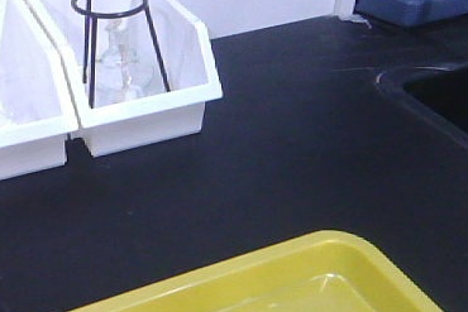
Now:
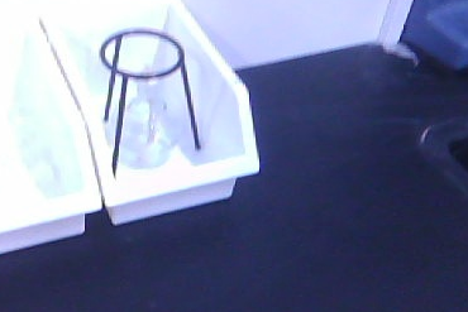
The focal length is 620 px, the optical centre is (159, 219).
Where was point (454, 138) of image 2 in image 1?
[407, 79]
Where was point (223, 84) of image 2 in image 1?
[186, 28]
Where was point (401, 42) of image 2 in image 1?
[355, 13]
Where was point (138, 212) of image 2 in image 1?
[115, 144]
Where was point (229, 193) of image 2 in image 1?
[199, 128]
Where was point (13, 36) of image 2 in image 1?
out of view
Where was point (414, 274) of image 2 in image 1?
[373, 178]
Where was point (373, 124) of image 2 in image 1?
[332, 73]
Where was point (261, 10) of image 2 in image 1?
out of view
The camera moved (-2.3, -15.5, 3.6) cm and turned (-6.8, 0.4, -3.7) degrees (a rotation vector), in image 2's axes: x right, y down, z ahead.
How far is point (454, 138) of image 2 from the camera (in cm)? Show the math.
In image 1: (407, 79)
Lens distortion: small
Without the rotation = (407, 79) rotated by (6.8, -0.4, 3.7) degrees = (421, 17)
Shift in y = 17 - 138 = -121 px
Pixels from centre = 17 - 219 = -202 px
Depth = (focal length × move down - pixels from centre × move ahead) / shift = (620 × (-15.5) - (-202) × 3.6) / (-121) = (-9610 - (-727.2)) / (-121) = -8882.8 / (-121) = 73.4 cm
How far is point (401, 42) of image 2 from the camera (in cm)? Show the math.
In image 1: (355, 13)
Lens distortion: small
Without the rotation = (355, 13) rotated by (6.8, -0.4, 3.7) degrees = (375, -58)
Shift in y = -58 - 42 = -100 px
Pixels from centre = -58 - 219 = -277 px
Depth = (focal length × move down - pixels from centre × move ahead) / shift = (620 × (-15.5) - (-277) × 3.6) / (-100) = (-9610 - (-997.2)) / (-100) = -8612.8 / (-100) = 86.1 cm
